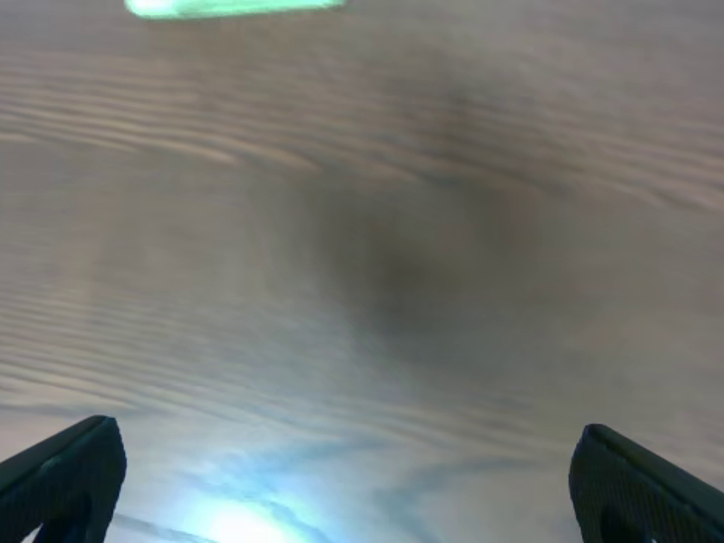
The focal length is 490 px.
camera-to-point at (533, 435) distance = 30.8 centimetres
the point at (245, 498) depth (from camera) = 29.7 centimetres
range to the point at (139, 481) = 29.8 centimetres
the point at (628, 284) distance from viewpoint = 33.5 centimetres
